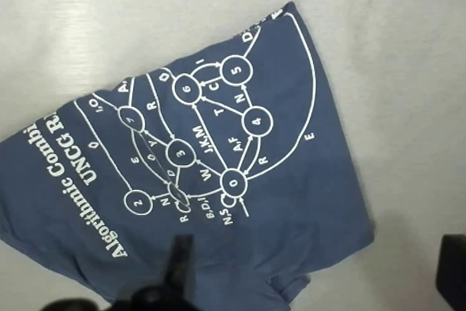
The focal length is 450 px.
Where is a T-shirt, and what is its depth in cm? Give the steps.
Position in the image: (201, 151)
Endpoints: (48, 268), (343, 135)
Apparent span = √((343 - 48)² + (268 - 135)²) = 324 px
Actual span ≈ 31.9 cm
Depth = focal length · actual span / apparent span = 450 · 31.9 / 324 = 44.3 cm
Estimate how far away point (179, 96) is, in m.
0.40
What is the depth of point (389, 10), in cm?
37.9
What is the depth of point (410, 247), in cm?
46.2
